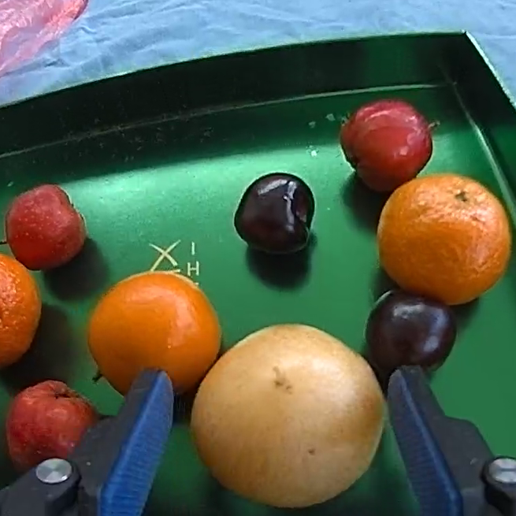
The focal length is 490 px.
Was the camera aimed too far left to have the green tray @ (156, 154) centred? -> no
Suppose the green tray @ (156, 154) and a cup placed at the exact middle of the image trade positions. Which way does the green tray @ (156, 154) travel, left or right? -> right
